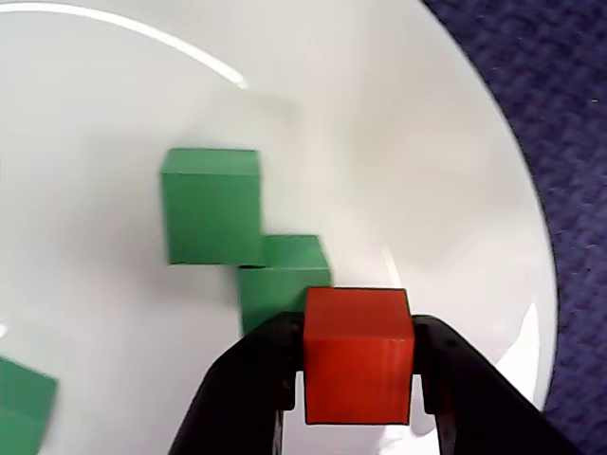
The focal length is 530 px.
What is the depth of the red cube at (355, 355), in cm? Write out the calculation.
Actual size: about 2.3 cm
Edge pixels: (303, 355), (413, 357)
Size in the image = sqrt((413 - 303)^2 + (357 - 355)^2) = 110 px
Distance = focal length * actual size / size in the image = 530 * 2.3 / 110 = 11.1 cm
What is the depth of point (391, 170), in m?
0.134
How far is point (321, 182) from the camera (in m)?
0.133
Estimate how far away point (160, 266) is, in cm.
13.0
